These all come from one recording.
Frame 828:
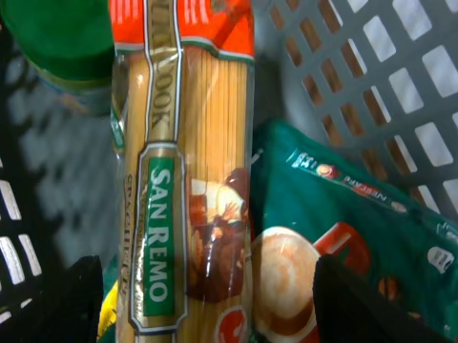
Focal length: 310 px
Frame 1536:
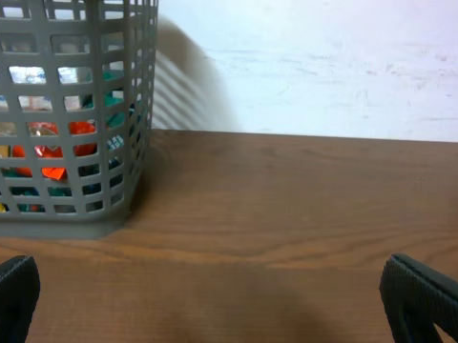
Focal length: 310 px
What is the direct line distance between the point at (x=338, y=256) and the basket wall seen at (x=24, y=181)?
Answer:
Measured point to point, the point at (x=338, y=256) and the basket wall seen at (x=24, y=181) are 33.2 centimetres apart.
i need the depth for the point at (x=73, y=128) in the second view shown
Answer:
The camera's distance to the point at (x=73, y=128) in the second view shown comes out to 26.5 centimetres.
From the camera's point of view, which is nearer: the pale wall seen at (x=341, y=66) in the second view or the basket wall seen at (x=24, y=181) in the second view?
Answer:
Of the pale wall seen at (x=341, y=66) in the second view and the basket wall seen at (x=24, y=181) in the second view, the shallower in depth is the basket wall.
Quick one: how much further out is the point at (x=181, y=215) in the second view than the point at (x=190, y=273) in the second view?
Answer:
The distance from the camera to the point at (x=181, y=215) in the second view exceeds that to the point at (x=190, y=273) in the second view by 7.9 centimetres.
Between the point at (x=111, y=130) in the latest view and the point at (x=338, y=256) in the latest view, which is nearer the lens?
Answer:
Of the two, the point at (x=338, y=256) in the latest view and the point at (x=111, y=130) in the latest view, the one nearest the camera is the point at (x=111, y=130) in the latest view.
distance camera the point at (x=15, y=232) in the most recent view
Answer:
From the look of it, the point at (x=15, y=232) in the most recent view is 32.7 centimetres from the camera.
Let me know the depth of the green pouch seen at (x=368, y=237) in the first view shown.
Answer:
The distance between the lens and the green pouch seen at (x=368, y=237) in the first view shown is 17.0 centimetres.
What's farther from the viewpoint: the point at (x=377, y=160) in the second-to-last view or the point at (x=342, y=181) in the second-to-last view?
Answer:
Out of the point at (x=377, y=160) in the second-to-last view and the point at (x=342, y=181) in the second-to-last view, the one further from the camera is the point at (x=377, y=160) in the second-to-last view.
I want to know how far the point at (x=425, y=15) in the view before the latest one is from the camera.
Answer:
The camera sees the point at (x=425, y=15) in the view before the latest one at a depth of 16.9 centimetres.
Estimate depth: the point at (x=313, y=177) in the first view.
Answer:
From where the picture was taken, the point at (x=313, y=177) in the first view is about 18.3 centimetres away.
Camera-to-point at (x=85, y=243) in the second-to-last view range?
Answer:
The camera's distance to the point at (x=85, y=243) in the second-to-last view comes out to 21.2 centimetres.
